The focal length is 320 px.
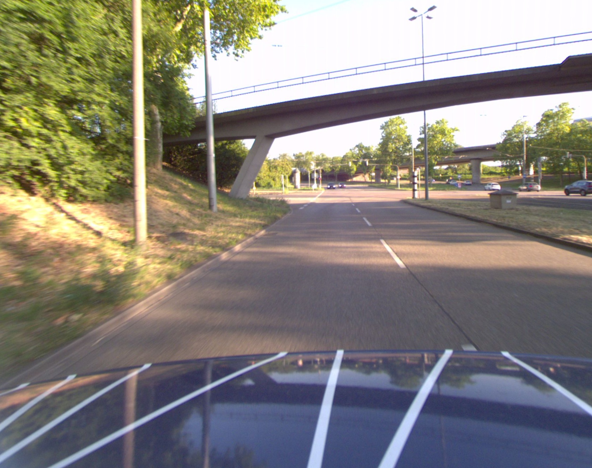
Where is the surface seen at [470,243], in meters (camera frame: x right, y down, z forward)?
(4.89, 0.29, 8.43)

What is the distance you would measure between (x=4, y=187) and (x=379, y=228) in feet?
35.2

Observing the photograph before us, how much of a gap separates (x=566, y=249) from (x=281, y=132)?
1551cm

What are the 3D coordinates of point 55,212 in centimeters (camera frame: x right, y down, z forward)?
(-543, -57, 827)

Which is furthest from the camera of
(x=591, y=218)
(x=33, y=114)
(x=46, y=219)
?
(x=591, y=218)

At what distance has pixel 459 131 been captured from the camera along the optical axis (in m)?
69.1

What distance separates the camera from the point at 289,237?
35.1 ft

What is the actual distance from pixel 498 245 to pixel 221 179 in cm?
2069

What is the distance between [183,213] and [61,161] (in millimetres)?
4430

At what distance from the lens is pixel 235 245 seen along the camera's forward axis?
359 inches

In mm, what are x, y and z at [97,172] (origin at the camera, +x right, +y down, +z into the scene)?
(-5044, -1666, 9010)

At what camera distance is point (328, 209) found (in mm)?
21513

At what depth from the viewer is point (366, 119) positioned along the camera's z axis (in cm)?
1673

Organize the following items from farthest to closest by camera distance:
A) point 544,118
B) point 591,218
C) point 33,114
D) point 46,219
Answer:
point 544,118
point 591,218
point 46,219
point 33,114

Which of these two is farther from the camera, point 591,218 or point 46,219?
point 591,218

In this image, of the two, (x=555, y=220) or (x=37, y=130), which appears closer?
(x=37, y=130)

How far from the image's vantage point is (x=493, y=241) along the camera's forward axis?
8.55m

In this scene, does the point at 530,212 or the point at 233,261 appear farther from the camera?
the point at 530,212

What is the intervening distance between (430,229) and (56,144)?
1096 cm

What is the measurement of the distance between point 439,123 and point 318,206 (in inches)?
2366

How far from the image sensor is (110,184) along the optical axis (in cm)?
940

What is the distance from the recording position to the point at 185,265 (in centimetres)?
695

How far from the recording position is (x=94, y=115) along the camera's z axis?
8011mm
